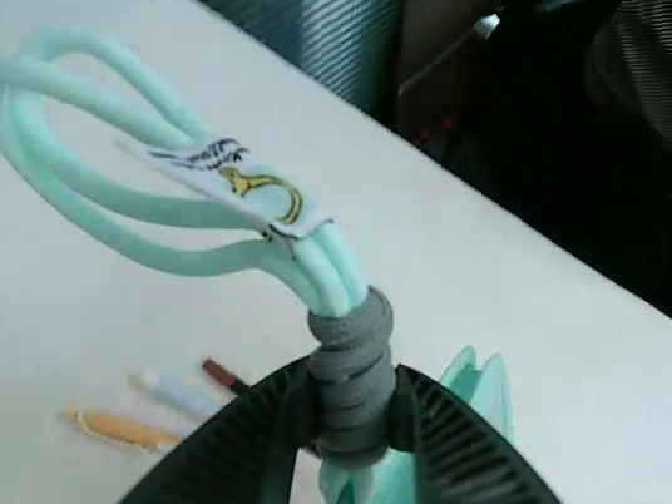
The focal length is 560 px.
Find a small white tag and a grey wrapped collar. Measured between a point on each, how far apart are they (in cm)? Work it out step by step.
Small white tag: pixel (230, 177), depth ≈ 10.7 cm
Grey wrapped collar: pixel (359, 329), depth ≈ 11.6 cm
Gap across the image ≈ 3.8 cm
Depth gap = 11.6 - 10.7 = 0.9 cm
Total distance = sqrt(gap across the image^2 + depth gap^2) = sqrt(3.8^2 + 0.9^2) = 3.9 cm
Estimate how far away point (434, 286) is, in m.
0.459
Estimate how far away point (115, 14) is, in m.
0.582
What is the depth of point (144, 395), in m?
0.382
